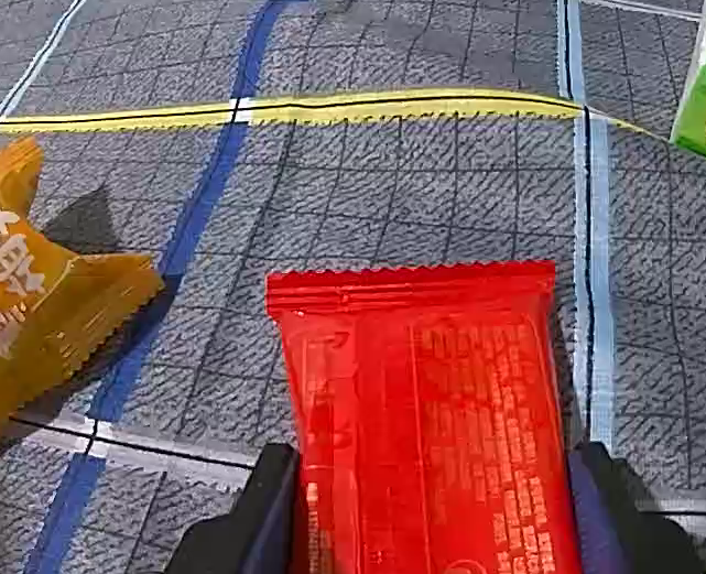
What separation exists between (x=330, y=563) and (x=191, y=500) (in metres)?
0.040

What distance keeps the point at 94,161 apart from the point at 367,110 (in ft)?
0.286

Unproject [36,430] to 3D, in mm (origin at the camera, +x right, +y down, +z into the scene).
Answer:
(-73, 32, 140)

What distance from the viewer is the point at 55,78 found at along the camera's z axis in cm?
23.6

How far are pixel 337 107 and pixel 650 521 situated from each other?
152mm

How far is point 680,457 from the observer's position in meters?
0.120

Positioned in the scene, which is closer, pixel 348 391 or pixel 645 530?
pixel 645 530

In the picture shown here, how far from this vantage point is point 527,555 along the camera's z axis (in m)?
0.098

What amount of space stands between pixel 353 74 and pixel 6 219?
11.8 centimetres

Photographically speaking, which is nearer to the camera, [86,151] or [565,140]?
[565,140]

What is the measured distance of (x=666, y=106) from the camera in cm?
19.4

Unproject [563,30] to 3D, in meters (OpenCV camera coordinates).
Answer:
(0.075, -0.094, 0.225)

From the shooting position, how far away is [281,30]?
23.0 cm

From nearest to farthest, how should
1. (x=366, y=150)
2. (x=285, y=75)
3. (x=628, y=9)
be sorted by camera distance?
1. (x=366, y=150)
2. (x=285, y=75)
3. (x=628, y=9)

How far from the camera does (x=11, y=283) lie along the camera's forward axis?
133 millimetres

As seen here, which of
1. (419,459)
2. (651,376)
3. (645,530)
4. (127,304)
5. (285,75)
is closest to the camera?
(645,530)

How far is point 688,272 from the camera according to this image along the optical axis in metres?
0.146

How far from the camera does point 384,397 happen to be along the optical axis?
121 millimetres

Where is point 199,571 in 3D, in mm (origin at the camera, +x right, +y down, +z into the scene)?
(-20, 36, 80)

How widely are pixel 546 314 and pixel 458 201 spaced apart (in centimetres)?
4.9

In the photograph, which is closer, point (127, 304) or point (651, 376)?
point (651, 376)

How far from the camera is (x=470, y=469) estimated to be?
0.109m

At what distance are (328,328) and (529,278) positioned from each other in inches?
1.68
